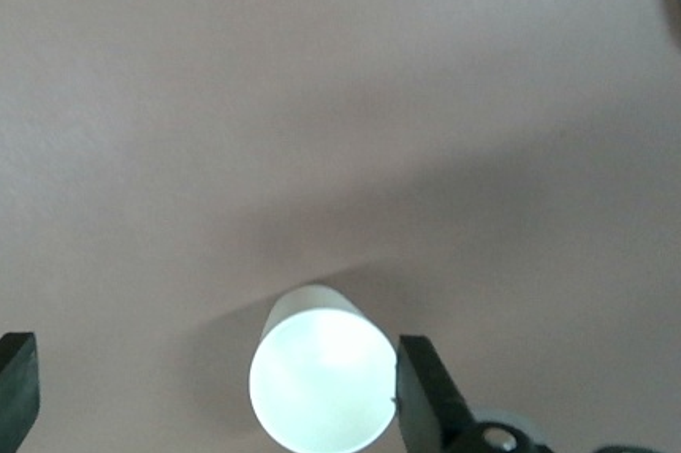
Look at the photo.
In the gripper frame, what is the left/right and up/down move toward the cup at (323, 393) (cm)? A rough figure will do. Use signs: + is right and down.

(5, 8)

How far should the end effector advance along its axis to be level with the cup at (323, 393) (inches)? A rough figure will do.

6

